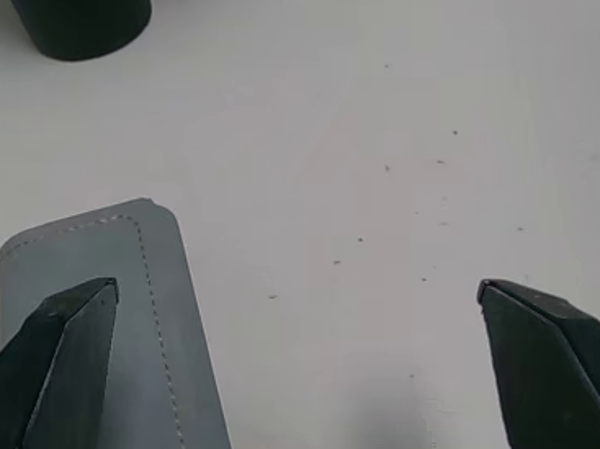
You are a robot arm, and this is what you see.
> Estimate the distance from the camera to the point at (489, 69). Round it.
26 centimetres
> Which is further into the scene, the point at (169, 75) or the point at (46, 281)?
the point at (169, 75)
> how far between the point at (489, 69) and the point at (229, 346)
Round it.
15 centimetres
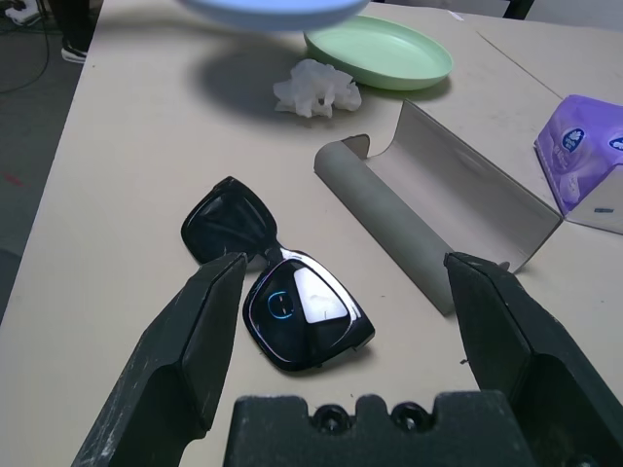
> Estimate the distance from the camera to the point at (302, 49). Round it.
47 centimetres
> Which is further into the scene, the point at (209, 231) or the point at (313, 14)?
the point at (313, 14)
> how far between the point at (209, 231) and the point at (25, 408)
Round it.
12 centimetres
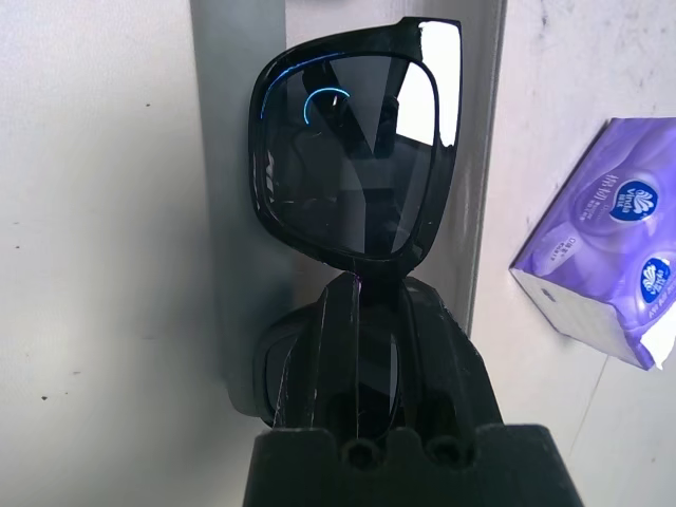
> Estimate the distance from the camera to the point at (570, 312). Round it.
25 centimetres
> Which is further into the scene, the point at (110, 23) or the point at (243, 361)?
the point at (243, 361)
> how far between the point at (243, 361) and the point at (570, 312)
Round it.
20 centimetres
